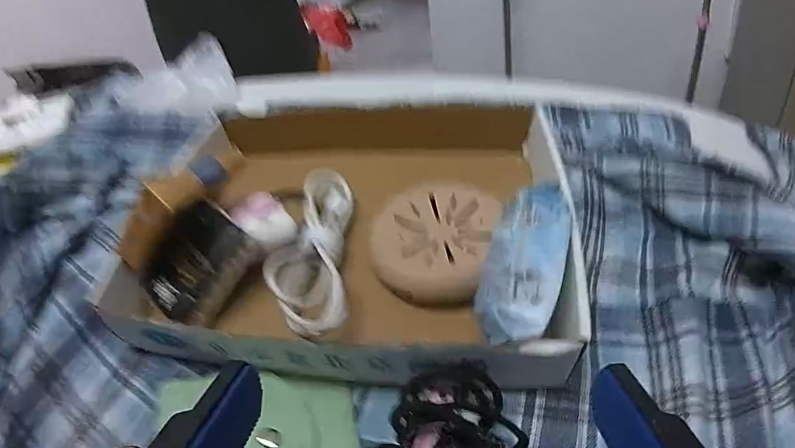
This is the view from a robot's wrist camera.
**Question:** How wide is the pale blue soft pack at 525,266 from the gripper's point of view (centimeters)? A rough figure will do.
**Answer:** roughly 4 centimeters

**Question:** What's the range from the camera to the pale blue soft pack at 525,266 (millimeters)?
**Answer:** roughly 181 millimeters

